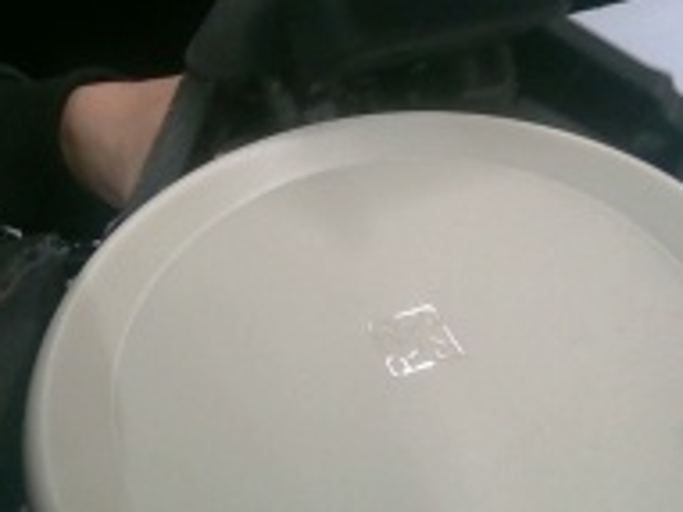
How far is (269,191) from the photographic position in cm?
9.2

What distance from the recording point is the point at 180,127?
14.2cm

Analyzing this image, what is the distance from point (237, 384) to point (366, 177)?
3.0 cm

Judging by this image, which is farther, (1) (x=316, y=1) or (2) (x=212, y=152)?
(2) (x=212, y=152)

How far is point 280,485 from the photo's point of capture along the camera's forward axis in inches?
2.75

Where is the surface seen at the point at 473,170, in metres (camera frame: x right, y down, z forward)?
(0.016, -0.010, 0.093)

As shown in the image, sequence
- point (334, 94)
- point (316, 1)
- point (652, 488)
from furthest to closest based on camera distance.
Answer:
point (334, 94)
point (316, 1)
point (652, 488)

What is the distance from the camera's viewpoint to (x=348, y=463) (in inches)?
2.79

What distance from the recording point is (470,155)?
94mm

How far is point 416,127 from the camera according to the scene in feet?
0.320

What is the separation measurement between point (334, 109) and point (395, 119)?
49mm

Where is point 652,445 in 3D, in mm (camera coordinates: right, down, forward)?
(28, 17, 71)

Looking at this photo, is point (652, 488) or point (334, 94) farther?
point (334, 94)

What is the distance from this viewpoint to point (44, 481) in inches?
2.77

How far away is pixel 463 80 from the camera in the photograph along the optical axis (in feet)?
0.491

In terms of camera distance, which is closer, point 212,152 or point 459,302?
point 459,302

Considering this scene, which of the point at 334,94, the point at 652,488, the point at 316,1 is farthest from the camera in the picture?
the point at 334,94

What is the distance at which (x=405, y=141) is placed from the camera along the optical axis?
3.79 inches

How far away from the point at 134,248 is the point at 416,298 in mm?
32

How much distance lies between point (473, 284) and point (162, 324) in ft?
0.108

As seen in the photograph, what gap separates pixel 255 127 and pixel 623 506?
0.348ft

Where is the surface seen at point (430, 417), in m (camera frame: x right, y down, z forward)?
(0.008, 0.015, 0.074)
